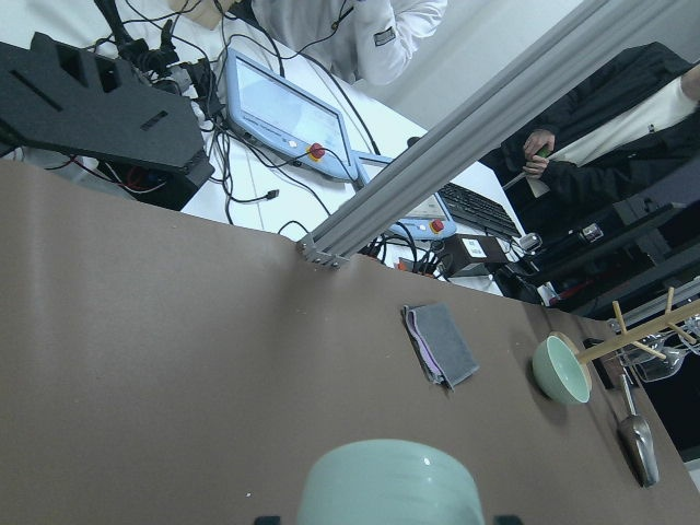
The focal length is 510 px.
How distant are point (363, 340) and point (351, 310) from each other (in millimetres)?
44

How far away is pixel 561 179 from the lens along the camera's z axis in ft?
6.10

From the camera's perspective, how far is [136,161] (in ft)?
1.72

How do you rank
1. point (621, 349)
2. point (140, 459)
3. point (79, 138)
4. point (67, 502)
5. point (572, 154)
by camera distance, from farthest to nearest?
point (572, 154) → point (621, 349) → point (79, 138) → point (140, 459) → point (67, 502)

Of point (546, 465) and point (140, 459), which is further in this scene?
point (546, 465)

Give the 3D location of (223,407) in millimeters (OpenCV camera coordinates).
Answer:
(-116, 130, 466)

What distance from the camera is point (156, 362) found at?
44.3 centimetres

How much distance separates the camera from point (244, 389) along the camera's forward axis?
0.49m

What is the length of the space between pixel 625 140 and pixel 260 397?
1.78 metres

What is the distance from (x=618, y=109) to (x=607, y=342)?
1095 millimetres

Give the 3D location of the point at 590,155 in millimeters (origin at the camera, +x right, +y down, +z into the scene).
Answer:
(879, -403, 1865)

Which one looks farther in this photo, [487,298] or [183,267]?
[487,298]

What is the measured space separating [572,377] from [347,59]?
3.182 feet

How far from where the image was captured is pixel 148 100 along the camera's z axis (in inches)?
22.82

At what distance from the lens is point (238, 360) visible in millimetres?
506

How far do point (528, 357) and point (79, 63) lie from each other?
87.9 cm

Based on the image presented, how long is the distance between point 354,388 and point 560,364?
57.9 cm

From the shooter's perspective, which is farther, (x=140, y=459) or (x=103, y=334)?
(x=103, y=334)

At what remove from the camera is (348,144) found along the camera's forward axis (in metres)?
1.09

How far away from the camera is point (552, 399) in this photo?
3.188 feet

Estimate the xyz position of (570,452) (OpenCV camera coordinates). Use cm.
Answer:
(39.2, 33.4, 90.7)

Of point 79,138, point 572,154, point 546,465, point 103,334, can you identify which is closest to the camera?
point 103,334

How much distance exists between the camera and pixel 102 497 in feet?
1.18
